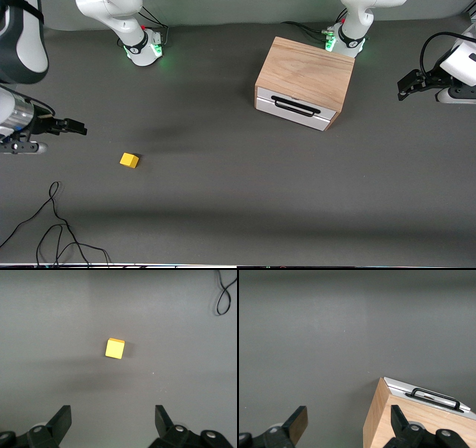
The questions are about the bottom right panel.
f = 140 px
You point straight at the box located at [420, 415] after moving 195 mm to the right and 124 mm down.
The camera depth at the box located at [420, 415] is 427 mm.
